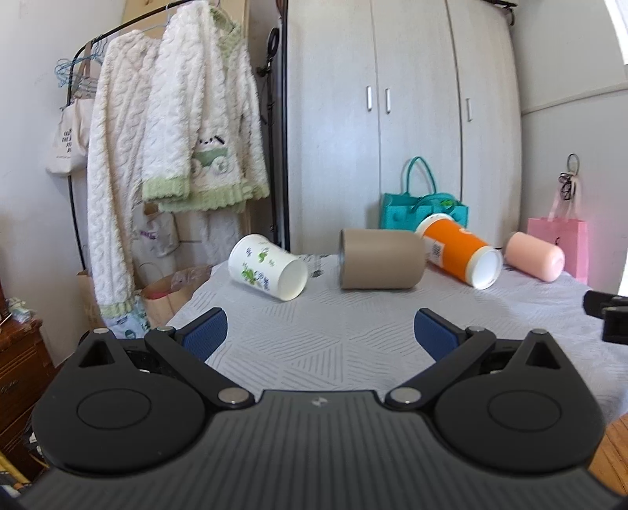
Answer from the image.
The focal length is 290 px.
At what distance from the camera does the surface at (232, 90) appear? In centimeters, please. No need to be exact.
81 centimeters
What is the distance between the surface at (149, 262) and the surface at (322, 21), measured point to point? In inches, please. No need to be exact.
51 inches
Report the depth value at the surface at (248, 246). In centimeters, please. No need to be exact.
35 centimeters
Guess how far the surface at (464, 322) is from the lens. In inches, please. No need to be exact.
11 inches
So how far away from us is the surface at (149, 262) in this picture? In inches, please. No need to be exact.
49 inches
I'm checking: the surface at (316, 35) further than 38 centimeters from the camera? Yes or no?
yes
